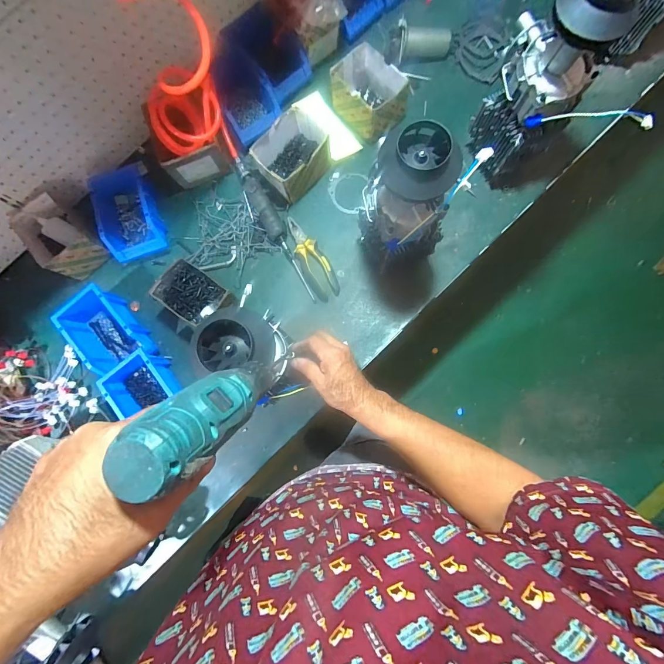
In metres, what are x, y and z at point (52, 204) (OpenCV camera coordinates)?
(-0.617, -0.281, 0.740)

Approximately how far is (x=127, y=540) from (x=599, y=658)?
0.842ft

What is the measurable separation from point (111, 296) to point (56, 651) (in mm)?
641

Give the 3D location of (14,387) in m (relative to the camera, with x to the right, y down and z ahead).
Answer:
(-0.714, 0.125, 0.754)

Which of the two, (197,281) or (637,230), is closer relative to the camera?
(197,281)

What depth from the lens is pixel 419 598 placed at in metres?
0.197

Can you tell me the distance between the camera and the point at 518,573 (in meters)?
0.200

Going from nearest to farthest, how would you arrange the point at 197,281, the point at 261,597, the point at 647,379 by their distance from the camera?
1. the point at 261,597
2. the point at 197,281
3. the point at 647,379

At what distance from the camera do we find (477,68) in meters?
0.774

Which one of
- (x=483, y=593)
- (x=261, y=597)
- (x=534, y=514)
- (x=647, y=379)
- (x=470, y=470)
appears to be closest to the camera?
(x=483, y=593)

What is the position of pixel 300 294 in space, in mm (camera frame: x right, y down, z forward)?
(-72, -84, 754)

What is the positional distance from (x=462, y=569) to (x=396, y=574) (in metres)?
0.043

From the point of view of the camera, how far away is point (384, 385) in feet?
4.631

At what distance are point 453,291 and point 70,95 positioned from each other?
1278 mm

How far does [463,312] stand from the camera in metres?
1.392

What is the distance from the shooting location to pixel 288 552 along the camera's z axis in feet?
0.968

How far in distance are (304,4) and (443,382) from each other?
4.093 ft

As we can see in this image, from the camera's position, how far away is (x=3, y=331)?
2.549 feet

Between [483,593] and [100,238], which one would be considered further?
[100,238]

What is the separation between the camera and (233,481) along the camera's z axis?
710mm

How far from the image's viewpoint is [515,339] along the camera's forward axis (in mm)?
1408

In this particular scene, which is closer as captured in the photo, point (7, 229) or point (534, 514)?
point (534, 514)

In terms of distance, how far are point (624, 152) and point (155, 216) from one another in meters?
1.744
